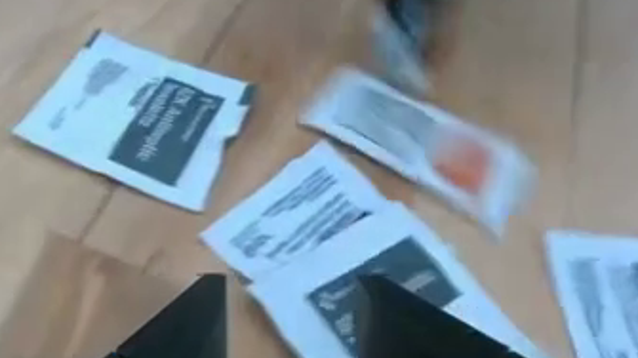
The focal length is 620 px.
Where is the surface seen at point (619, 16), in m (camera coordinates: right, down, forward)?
(0.122, -0.066, 0.272)

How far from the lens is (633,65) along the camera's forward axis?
249mm

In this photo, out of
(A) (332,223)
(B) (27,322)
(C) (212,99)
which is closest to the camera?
(B) (27,322)

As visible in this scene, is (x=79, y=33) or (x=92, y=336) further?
(x=79, y=33)

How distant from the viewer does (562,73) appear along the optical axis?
237 millimetres

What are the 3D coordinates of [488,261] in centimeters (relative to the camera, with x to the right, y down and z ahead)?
(4.5, 2.2, 17.2)

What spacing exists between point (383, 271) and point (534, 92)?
103mm

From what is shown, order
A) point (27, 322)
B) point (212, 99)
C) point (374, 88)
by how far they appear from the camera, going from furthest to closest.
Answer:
point (374, 88) > point (212, 99) > point (27, 322)

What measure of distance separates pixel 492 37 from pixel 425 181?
8.5 cm

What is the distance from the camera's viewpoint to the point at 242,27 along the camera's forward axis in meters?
0.213

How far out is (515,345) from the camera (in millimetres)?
155

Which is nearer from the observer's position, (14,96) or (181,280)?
(181,280)

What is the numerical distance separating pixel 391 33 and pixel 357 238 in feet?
0.311

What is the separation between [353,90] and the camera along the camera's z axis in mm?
204

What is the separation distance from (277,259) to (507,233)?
0.068 m

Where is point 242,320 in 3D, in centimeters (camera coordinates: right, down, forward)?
(-1.8, 3.3, 14.3)

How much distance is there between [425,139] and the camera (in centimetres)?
19.7

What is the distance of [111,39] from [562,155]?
149 millimetres

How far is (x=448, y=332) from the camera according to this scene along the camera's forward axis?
8.3 cm

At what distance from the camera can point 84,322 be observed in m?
0.133

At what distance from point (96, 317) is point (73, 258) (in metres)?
0.017

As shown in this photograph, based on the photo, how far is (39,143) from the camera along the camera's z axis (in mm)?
160

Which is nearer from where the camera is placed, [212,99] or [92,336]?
[92,336]
